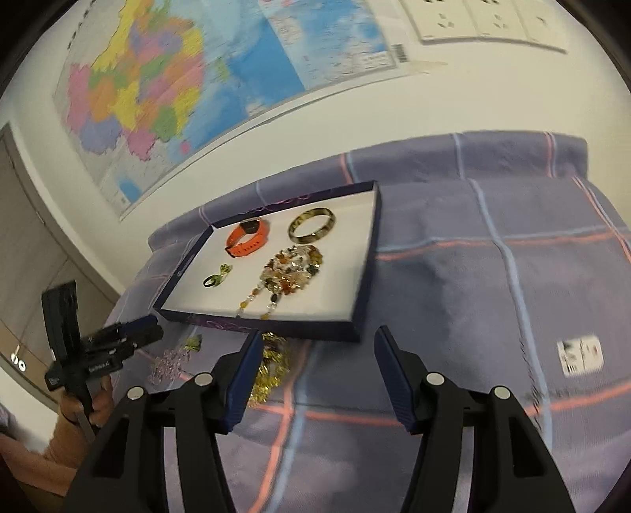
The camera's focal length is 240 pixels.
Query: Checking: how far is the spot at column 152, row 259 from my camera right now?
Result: approx. 54.0 centimetres
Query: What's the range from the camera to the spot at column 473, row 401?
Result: approx. 6.4 centimetres
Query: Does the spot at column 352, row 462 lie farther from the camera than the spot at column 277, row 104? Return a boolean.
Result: false
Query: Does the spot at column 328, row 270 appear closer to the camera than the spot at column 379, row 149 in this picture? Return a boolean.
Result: true
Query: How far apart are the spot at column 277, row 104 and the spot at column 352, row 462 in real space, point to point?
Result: approx. 42.9 centimetres
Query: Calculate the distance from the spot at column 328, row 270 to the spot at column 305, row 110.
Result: approx. 25.3 centimetres
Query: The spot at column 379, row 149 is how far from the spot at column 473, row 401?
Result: approx. 33.5 centimetres
